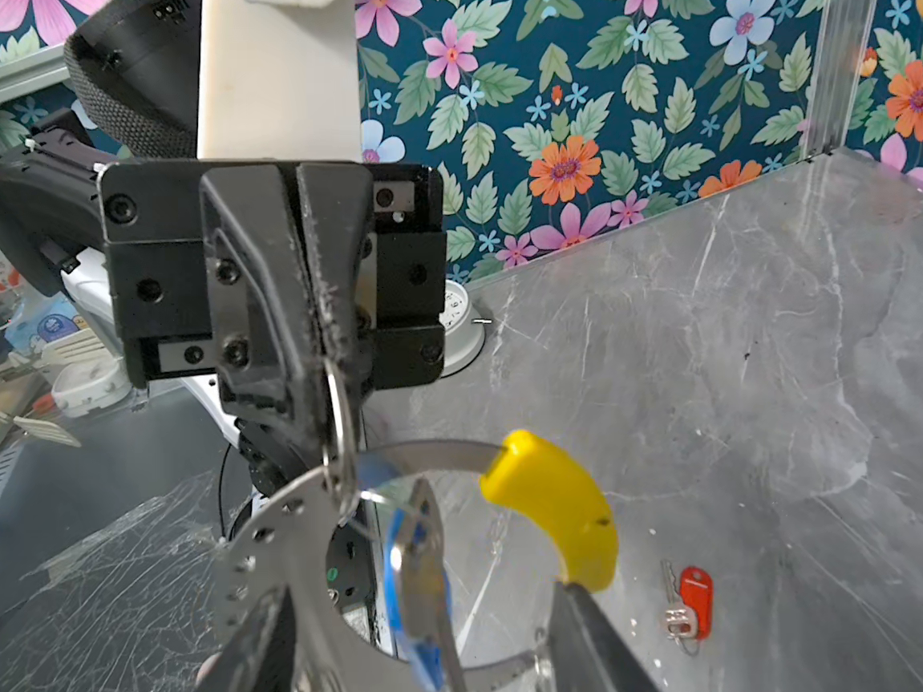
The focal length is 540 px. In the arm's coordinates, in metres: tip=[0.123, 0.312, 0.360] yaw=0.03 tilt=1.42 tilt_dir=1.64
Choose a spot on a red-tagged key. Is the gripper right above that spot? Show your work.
Red-tagged key: at (694, 601)
Spot straight below the gripper: below the picture
Offset right in the picture ≈ 0.120 m
Offset up in the picture ≈ 0.147 m
Picture right, in the arm's axes = (cos(yaw), sin(yaw)) = (cos(0.03), sin(0.03)) = (1.000, 0.030)
Picture up, in the arm's axes = (-sin(yaw), cos(yaw)) = (-0.030, 1.000)
Move = offset right · picture right + offset up · picture up = 0.120 · (1.000, 0.030) + 0.147 · (-0.030, 1.000) = (0.116, 0.151) m
Goal = tip + move = (0.123, 0.312) + (0.116, 0.151) = (0.239, 0.463) m
Length of the move = √(0.116² + 0.151²) = 0.190 m
Lined up (within 0.02 m)? 0.190 ≥ 0.02, so no
